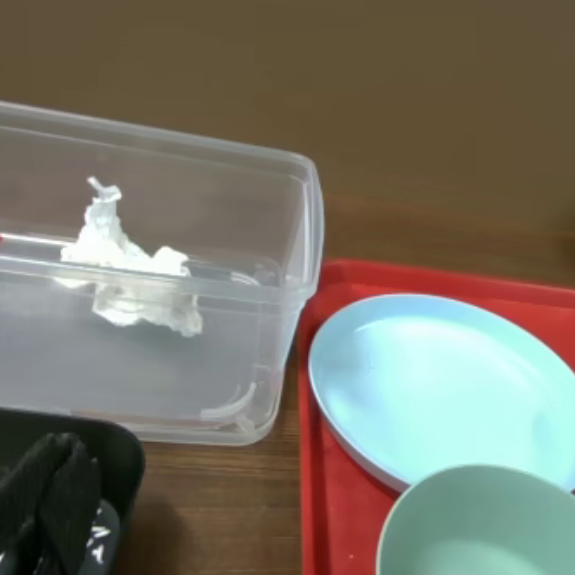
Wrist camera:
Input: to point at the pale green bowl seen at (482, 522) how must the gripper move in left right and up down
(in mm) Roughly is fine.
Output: Shift 56 millimetres right and 156 millimetres down.
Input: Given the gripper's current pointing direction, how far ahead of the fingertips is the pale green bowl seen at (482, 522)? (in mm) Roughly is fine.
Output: Still 116 millimetres.
